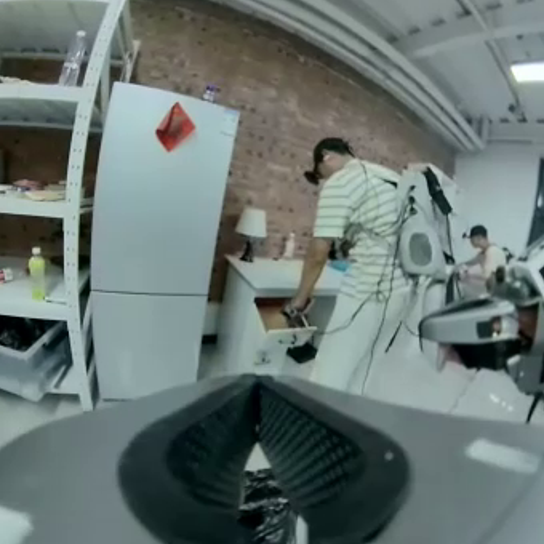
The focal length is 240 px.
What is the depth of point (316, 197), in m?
2.02
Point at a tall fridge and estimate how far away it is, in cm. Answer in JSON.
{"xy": [157, 244], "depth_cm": 98.4}
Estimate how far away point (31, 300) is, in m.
0.83
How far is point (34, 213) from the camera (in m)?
0.71
